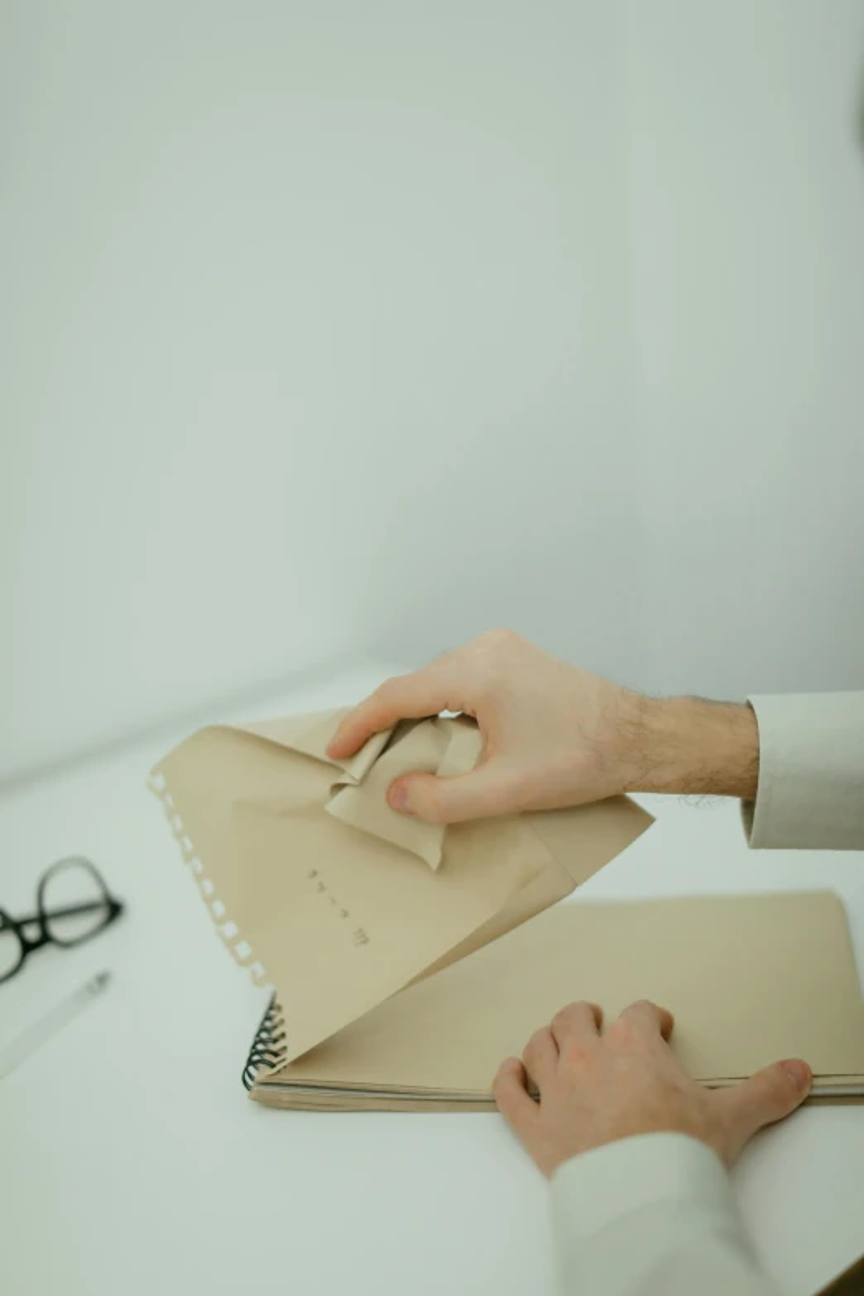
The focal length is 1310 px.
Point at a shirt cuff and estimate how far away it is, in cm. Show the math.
Pixel: (634, 1180)
Edge pixels: (553, 1199), (719, 1162)
Apparent size = sqrt((719 - 553)^2 + (1199 - 1162)^2) = 170 px
Physical size: about 8.0 cm
Depth = focal length * physical size / apparent size = 1310 * 8.0 / 170 = 61.6 cm
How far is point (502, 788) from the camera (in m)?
0.704
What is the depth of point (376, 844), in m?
0.733
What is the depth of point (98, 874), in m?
0.912
